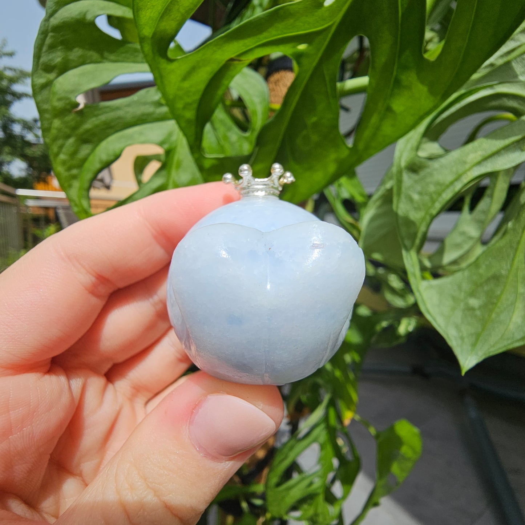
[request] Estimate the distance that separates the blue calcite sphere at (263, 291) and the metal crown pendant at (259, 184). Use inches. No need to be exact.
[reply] roughly 1 in
